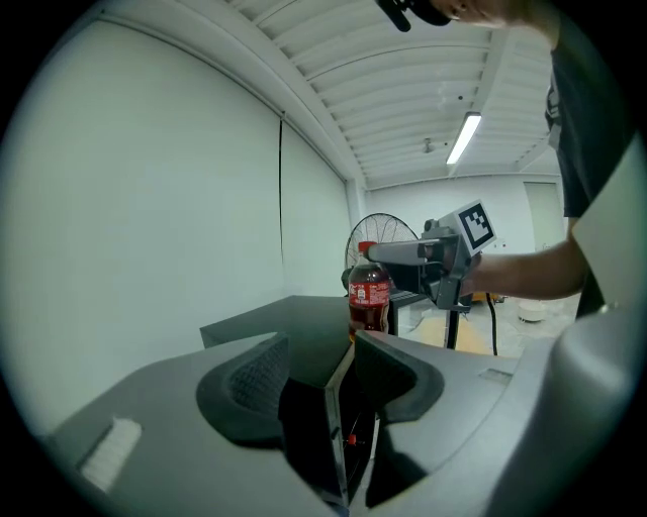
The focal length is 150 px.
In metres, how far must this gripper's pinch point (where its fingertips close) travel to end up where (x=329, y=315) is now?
0.271

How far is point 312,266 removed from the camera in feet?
4.803

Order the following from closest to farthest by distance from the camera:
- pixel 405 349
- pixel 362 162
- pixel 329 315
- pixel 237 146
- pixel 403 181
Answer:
pixel 405 349, pixel 329 315, pixel 237 146, pixel 362 162, pixel 403 181

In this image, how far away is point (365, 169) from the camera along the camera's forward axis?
274.2 cm

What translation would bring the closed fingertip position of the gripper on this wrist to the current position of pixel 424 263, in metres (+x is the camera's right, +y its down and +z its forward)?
(0.124, -0.046, 0.069)

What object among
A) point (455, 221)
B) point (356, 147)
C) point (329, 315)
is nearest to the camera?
point (455, 221)

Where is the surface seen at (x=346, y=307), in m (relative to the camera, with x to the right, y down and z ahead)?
(0.063, 0.139, 0.411)

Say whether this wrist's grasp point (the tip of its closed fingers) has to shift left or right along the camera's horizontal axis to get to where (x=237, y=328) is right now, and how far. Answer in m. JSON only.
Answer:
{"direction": "left", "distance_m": 0.209}

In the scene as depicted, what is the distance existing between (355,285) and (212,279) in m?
0.709

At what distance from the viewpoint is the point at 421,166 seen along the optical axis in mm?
2510

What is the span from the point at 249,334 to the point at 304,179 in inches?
58.25

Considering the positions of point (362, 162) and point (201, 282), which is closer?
point (201, 282)

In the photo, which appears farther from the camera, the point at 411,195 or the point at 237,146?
the point at 411,195

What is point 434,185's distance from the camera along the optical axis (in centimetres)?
270.7

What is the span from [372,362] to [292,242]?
1173mm

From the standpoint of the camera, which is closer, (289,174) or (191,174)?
(191,174)

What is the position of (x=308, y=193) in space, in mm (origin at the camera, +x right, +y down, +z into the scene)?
(-150, -657, 1482)

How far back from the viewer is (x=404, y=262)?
18.9cm

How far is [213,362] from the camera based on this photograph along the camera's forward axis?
6.1 cm

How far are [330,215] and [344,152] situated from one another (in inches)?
40.31

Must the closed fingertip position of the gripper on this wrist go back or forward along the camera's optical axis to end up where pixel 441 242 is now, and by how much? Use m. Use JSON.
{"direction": "forward", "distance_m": 0.064}

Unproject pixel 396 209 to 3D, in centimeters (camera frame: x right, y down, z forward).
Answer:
(159.1, -105.1, 305.6)

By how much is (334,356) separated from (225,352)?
0.165 meters

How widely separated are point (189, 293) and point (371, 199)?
11.580ft

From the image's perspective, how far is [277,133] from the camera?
106.0 centimetres

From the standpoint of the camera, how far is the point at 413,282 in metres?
0.233

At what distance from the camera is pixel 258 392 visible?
0.235ft
